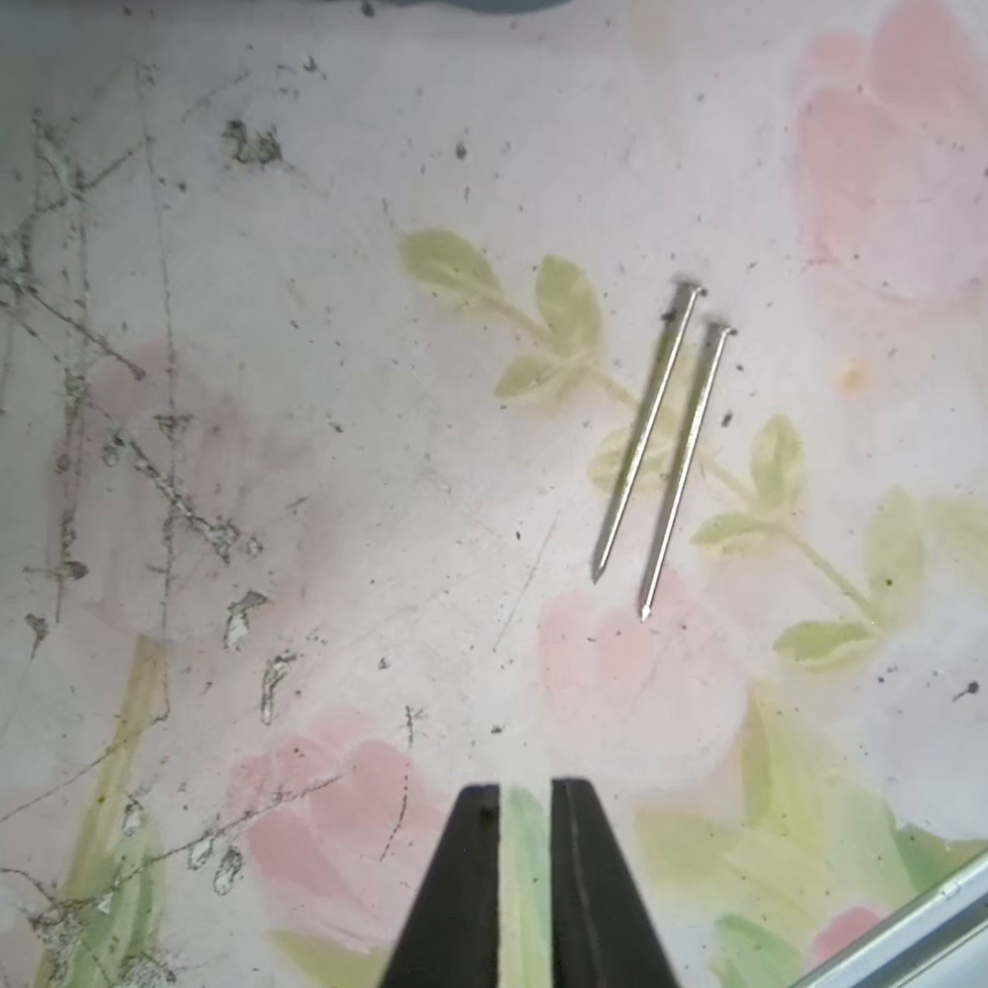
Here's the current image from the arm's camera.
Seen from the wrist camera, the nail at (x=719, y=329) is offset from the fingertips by 5cm to the right.
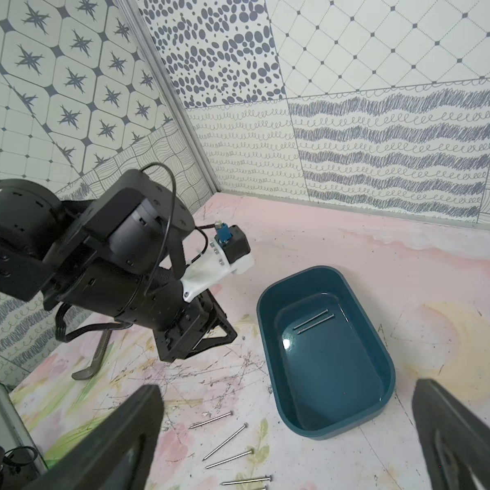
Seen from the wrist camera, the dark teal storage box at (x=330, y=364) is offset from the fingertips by 7cm to the right.
